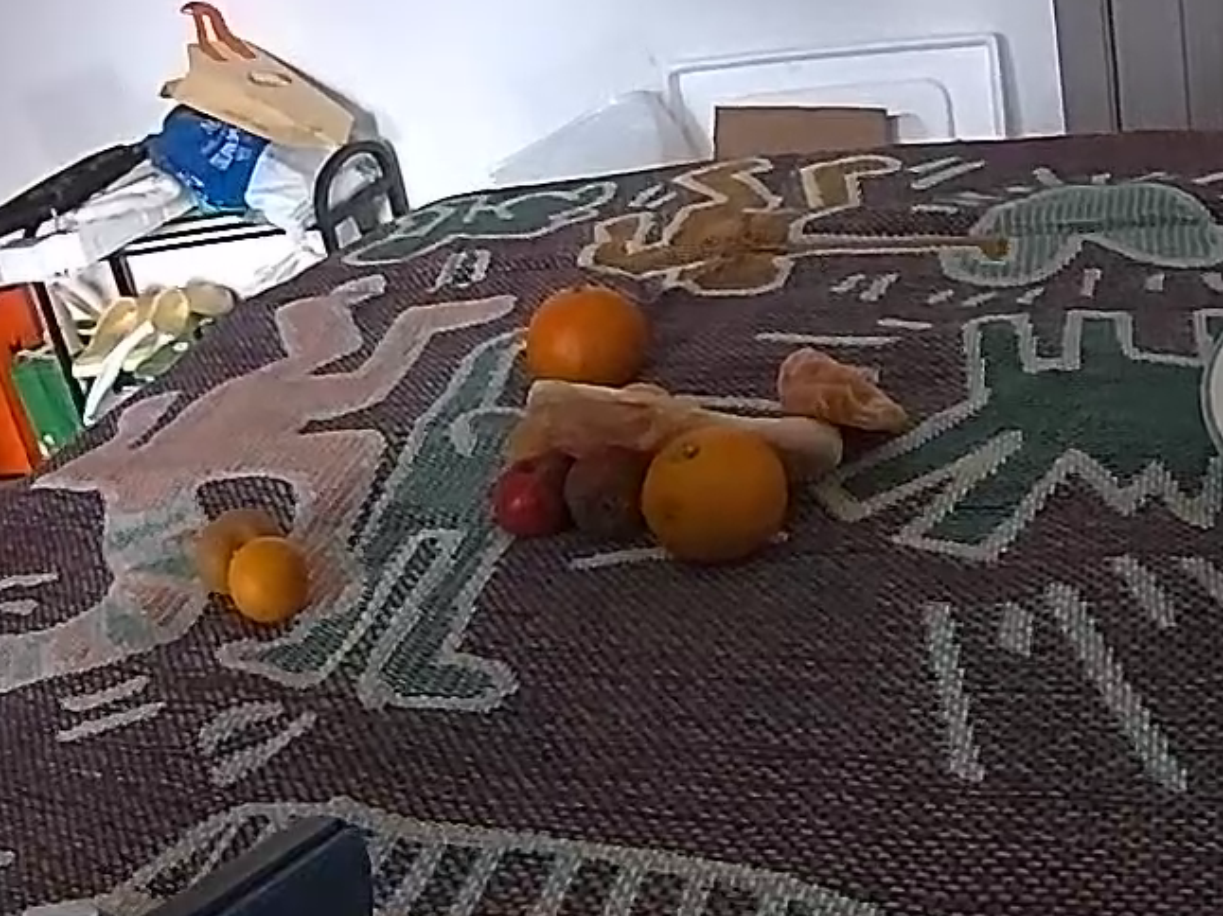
A gripper closing on the big orange at 722,485 needs an opening of about 1.5in.
The camera depth at the big orange at 722,485 is 14.6in.
